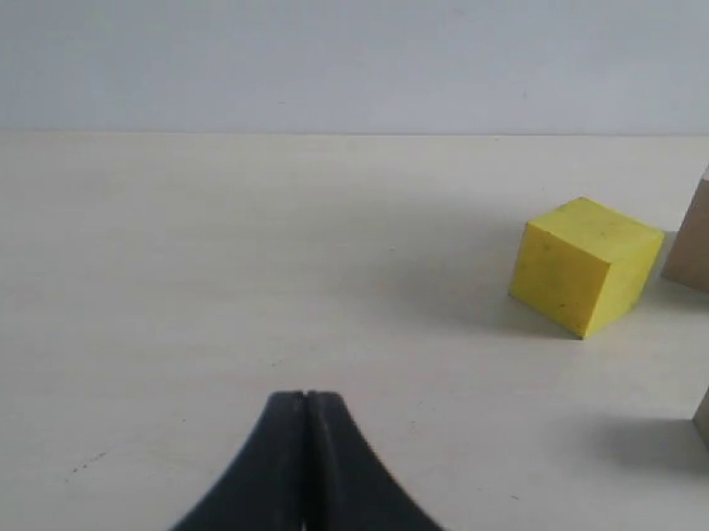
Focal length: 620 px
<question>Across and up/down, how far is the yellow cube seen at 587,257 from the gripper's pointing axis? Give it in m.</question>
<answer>Right 0.168 m, down 0.051 m.</answer>
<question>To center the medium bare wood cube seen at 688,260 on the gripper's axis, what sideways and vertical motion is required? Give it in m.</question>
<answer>Right 0.267 m, down 0.073 m.</answer>
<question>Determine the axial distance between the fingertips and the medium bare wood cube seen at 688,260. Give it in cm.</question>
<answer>~31.2 cm.</answer>
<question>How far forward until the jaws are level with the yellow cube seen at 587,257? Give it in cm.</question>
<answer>~25.2 cm.</answer>
